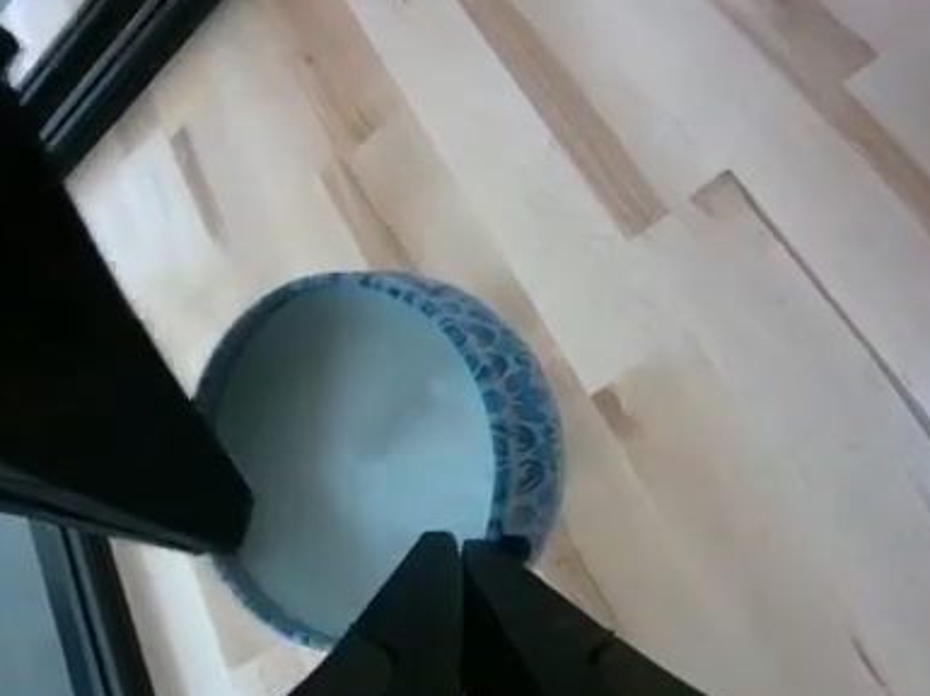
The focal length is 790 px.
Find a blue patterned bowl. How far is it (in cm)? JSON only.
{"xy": [373, 397], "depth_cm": 12.5}
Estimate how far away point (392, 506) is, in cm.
12.4
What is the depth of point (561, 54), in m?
0.33
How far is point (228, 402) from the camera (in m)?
0.14
